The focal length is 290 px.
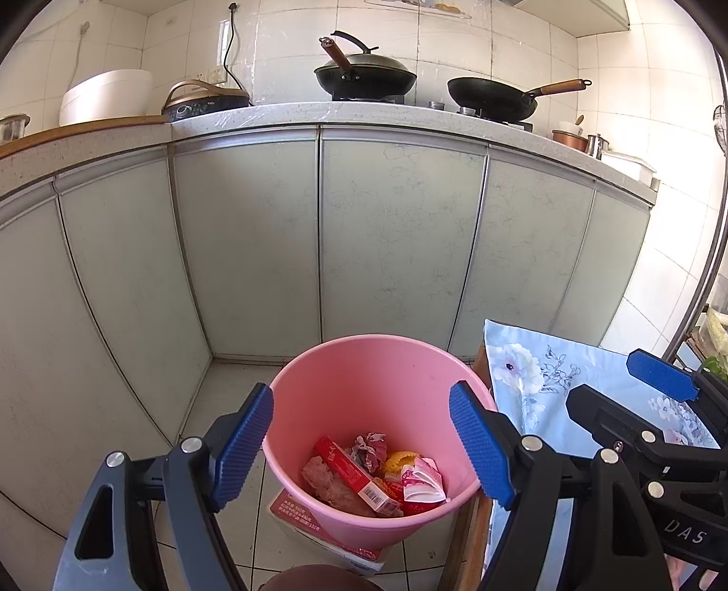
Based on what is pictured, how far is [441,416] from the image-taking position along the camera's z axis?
0.337 meters

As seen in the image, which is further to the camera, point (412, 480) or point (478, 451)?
point (412, 480)

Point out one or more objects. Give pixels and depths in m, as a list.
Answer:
- pink bin (365,363): 0.356 m
- speckled stone counter (280,117): 0.536 m
- floor (232,382): 0.836 m

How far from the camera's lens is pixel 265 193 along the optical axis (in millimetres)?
637

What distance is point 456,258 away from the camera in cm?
75.1

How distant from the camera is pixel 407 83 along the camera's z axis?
73.1 cm

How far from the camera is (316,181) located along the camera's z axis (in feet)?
2.074

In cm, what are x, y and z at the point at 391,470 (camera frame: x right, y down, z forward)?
(3.9, 24.9, 36.2)

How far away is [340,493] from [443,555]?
1.378 ft

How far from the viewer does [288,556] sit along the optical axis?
16.93 inches

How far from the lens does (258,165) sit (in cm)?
60.0

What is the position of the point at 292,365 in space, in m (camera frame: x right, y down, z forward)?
(-0.075, 0.073, 0.296)

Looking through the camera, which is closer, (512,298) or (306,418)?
(306,418)

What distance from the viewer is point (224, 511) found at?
501 millimetres

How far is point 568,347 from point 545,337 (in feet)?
0.135

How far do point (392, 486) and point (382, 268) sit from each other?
533 mm

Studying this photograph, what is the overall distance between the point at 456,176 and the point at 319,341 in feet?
1.966

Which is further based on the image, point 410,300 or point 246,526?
point 410,300
